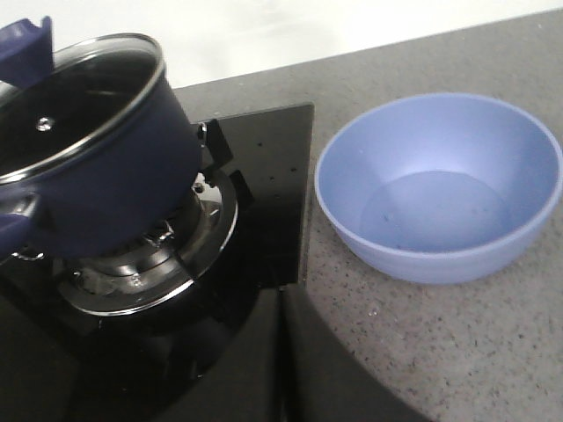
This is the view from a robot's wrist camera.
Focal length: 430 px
Prompt: The burner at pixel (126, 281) doesn't move. Which direction in the frame, up or down, does the pot at pixel (100, 149) have to travel to reach it?
Response: down

Prompt: From the viewpoint of the camera, is the pot at pixel (100, 149) to the right or left of the light blue bowl at pixel (438, 185)?
Response: left

Prompt: What should the robot do to move the burner at pixel (126, 281) to where the light blue bowl at pixel (438, 185) is? Give the distances along the camera's left/right, up/down and forward/back. Report lengths in mm. A rough figure will do.
Response: right: 253, then up: 80, then back: 17

